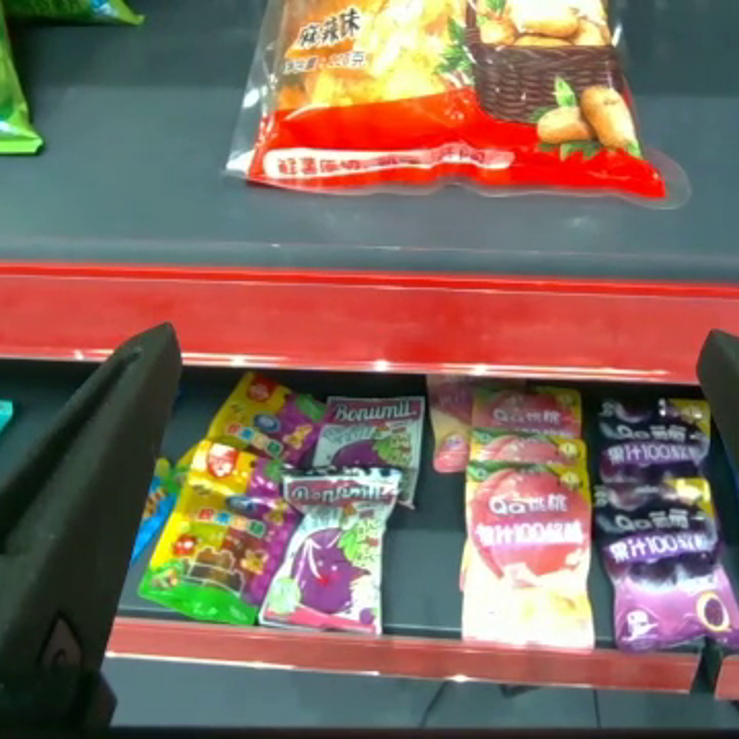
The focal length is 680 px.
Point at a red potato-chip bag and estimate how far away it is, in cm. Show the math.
Pixel: (419, 93)
Opposite edges: (248, 87), (632, 103)
Size in the image = √((632 − 248)² + (103 − 87)²) = 384 px
Real size ≈ 16.5 cm
Distance = focal length × real size / size in the image = 680 × 16.5 / 384 = 29.2 cm
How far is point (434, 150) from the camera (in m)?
0.287
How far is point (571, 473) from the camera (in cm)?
63.9
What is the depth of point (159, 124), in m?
0.335
